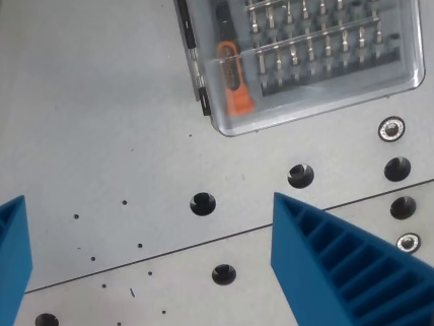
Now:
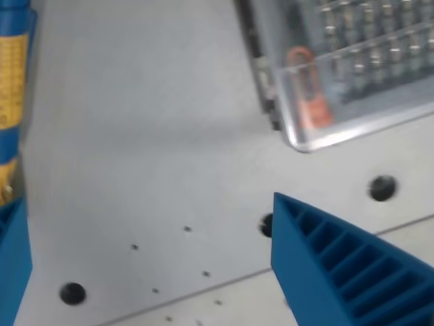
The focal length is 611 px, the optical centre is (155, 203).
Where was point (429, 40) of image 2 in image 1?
[343, 42]
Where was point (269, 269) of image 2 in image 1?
[197, 245]
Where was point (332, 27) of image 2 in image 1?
[256, 25]
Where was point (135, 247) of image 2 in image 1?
[76, 216]
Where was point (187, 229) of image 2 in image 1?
[123, 202]
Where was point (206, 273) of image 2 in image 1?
[140, 245]
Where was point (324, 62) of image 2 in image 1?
[249, 56]
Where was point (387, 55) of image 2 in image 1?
[305, 53]
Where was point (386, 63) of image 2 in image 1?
[304, 61]
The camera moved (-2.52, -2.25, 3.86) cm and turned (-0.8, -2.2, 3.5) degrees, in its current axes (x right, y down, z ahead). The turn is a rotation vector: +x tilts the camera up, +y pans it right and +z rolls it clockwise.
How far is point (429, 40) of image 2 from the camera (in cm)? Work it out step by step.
Match in image 1: (343, 42)
Lens distortion: small
With the camera's turn undone = (343, 42) rotated by (0.8, 2.2, -3.5) degrees = (359, 19)
Parallax in x = 359 − 429 = -70 px
Pixels from centre = 359 − 155 = 204 px
Depth = (focal length × move right − pixels from centre × move ahead) / parallax = (611 × (-2.52) − 204 × 3.86) / (-70) = (-1539.72 − 787.44) / (-70) = -2327.16 / (-70) = 33.2 cm
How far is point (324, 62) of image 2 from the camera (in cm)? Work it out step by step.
Match in image 1: (249, 56)
Lens distortion: small
With the camera's turn undone = (249, 56) rotated by (0.8, 2.2, -3.5) degrees = (264, 40)
Parallax in x = 264 − 324 = -60 px
Pixels from centre = 264 − 155 = 109 px
Depth = (focal length × move right − pixels from centre × move ahead) / parallax = (611 × (-2.52) − 109 × 3.86) / (-60) = (-1539.72 − 420.74) / (-60) = -1960.46 / (-60) = 32.7 cm
